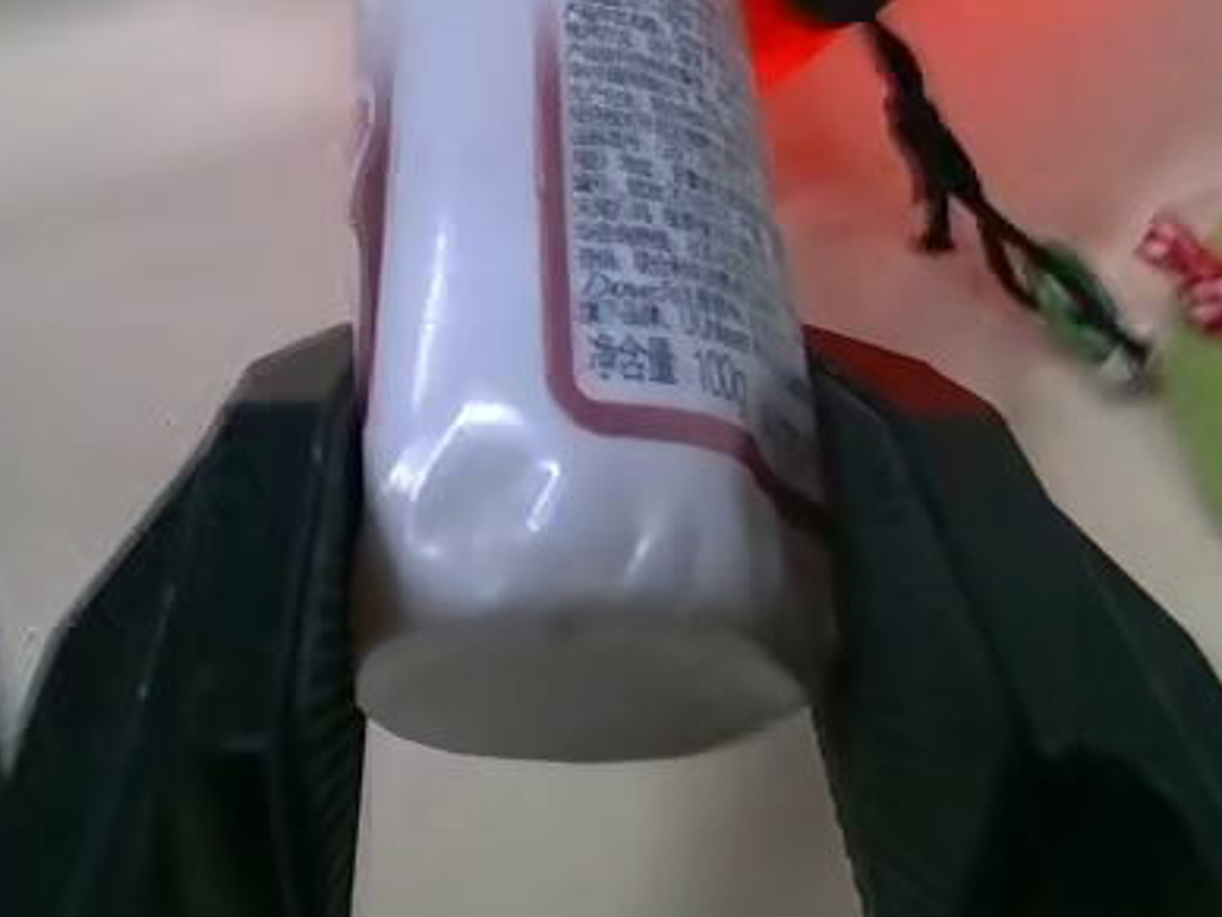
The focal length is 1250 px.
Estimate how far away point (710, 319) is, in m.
0.076
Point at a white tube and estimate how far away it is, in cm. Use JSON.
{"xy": [552, 181], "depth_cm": 7.9}
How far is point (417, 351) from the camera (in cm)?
7.6
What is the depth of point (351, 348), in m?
0.089
